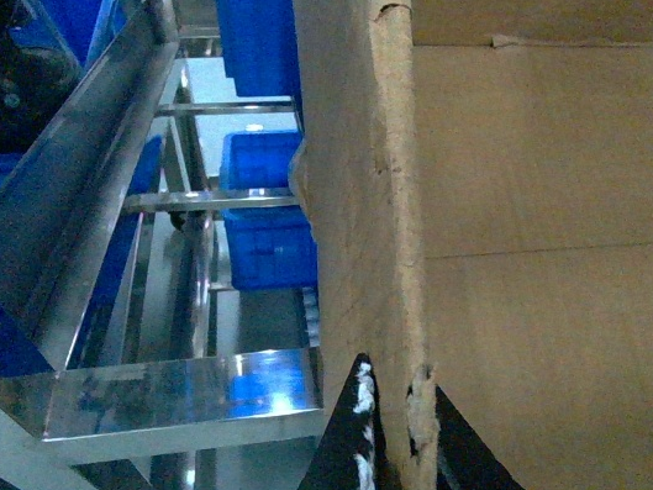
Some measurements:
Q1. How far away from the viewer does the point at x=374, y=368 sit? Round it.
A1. 9 cm

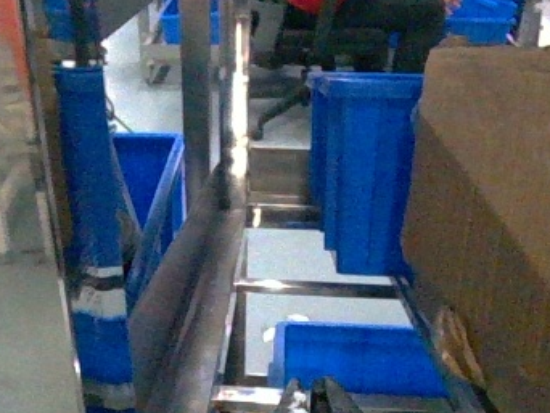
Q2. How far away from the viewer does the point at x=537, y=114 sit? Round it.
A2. 32 cm

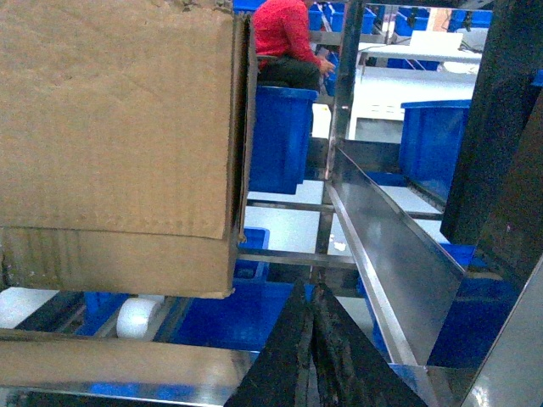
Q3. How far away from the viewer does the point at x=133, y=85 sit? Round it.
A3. 20 cm

